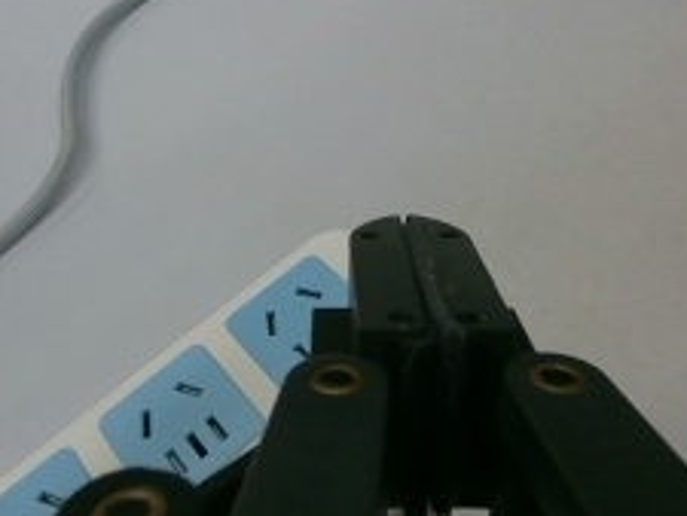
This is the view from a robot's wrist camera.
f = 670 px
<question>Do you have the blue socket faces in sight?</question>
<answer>yes</answer>
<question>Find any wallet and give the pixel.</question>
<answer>not in frame</answer>
